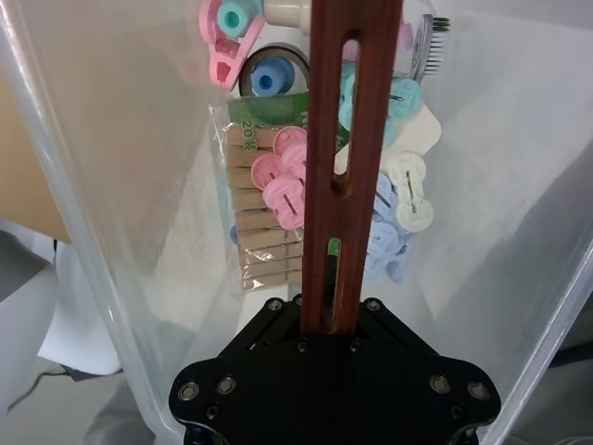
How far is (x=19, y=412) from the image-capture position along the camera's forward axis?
3.922 ft

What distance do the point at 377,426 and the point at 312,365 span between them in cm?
2.6

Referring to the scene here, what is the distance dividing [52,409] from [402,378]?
57.91 inches

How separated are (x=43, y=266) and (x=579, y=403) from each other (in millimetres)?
1546

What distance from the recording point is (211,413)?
103 mm

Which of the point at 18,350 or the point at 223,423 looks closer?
the point at 223,423

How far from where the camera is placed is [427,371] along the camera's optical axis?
0.11 metres

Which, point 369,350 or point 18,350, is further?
point 18,350

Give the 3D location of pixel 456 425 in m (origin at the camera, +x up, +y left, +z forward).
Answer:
(-0.055, -0.043, 0.097)

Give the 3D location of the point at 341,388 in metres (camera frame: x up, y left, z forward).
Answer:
(-0.049, -0.014, 0.107)

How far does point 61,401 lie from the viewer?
1.18 meters

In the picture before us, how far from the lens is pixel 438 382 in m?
0.11

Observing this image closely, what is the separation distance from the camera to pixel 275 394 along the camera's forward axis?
0.11m

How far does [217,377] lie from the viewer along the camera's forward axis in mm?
112

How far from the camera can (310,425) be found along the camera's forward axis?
98 millimetres

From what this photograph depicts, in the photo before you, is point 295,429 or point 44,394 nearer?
point 295,429

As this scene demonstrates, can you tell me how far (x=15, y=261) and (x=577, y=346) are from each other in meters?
1.34

